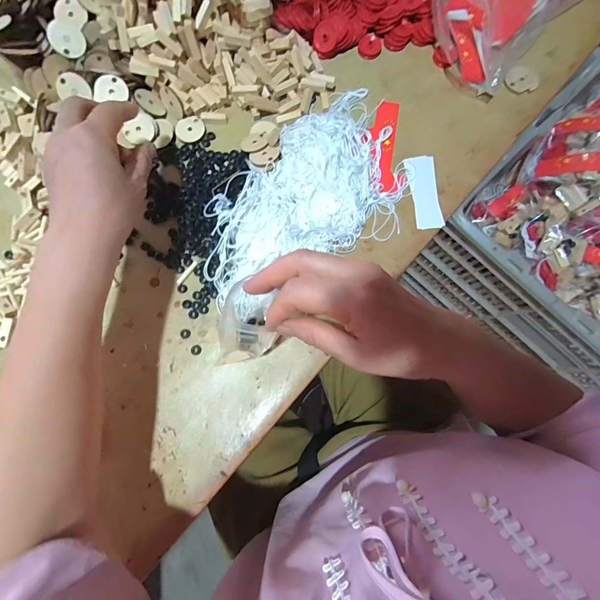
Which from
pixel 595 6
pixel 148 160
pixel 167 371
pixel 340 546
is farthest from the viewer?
pixel 595 6

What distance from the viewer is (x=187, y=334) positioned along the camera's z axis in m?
0.333

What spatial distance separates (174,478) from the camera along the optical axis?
306 millimetres

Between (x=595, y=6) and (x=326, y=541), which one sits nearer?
(x=326, y=541)

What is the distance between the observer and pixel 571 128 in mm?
461

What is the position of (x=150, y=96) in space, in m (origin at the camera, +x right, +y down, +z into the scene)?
(-0.178, -0.241, 0.368)

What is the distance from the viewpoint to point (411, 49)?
39.1cm

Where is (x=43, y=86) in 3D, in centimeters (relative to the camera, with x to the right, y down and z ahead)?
(-28.9, -24.1, 35.0)

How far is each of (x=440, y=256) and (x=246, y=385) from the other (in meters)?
0.436

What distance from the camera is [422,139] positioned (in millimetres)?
374

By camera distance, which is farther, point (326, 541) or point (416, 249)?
point (416, 249)

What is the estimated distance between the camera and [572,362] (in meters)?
0.504

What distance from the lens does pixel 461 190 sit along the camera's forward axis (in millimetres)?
357

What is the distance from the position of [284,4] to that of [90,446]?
49.1cm

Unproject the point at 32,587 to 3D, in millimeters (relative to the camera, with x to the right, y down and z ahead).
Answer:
(-156, 167, 181)

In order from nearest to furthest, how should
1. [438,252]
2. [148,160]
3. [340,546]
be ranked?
[340,546] → [148,160] → [438,252]

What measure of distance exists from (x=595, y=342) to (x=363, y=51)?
1.610 feet

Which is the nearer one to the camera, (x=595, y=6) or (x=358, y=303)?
(x=358, y=303)

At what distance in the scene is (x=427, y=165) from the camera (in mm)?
364

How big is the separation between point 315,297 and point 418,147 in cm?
28.9

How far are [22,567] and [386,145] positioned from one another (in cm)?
47.7

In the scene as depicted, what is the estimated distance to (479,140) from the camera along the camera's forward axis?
36.7 cm

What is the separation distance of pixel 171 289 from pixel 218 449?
17.5 centimetres
